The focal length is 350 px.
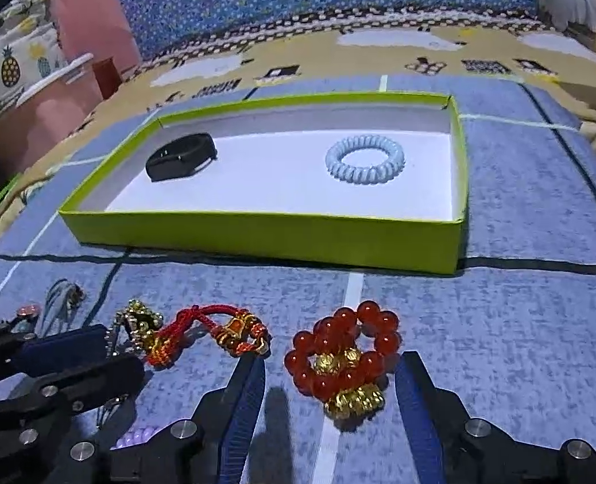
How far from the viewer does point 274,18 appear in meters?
1.19

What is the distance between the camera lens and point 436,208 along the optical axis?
0.626ft

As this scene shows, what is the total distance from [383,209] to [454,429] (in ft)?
0.47

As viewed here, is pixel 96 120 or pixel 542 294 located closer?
pixel 542 294

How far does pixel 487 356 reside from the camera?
122 mm

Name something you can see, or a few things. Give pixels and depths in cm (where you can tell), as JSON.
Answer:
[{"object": "black band", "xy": [182, 155]}, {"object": "red cord bracelet", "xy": [179, 328]}, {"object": "green tray", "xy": [274, 232], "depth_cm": 16.9}, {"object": "red bead bracelet", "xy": [344, 351]}, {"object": "pale blue coil tie", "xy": [365, 158]}]

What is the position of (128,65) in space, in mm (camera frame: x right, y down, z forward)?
(-780, -812, 1338)

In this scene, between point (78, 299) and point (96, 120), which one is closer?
point (78, 299)

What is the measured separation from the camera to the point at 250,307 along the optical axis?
168 millimetres

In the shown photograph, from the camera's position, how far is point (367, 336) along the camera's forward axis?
14.3 cm

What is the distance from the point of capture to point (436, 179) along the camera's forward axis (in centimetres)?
21.0

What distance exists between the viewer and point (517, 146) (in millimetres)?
222

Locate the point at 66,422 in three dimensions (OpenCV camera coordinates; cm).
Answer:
(-8.9, 6.4, 9.9)

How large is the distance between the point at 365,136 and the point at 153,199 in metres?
0.17

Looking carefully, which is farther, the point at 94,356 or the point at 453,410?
the point at 94,356

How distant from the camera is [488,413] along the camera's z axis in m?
0.10

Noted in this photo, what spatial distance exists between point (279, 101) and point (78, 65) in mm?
1125

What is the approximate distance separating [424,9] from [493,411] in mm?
1384
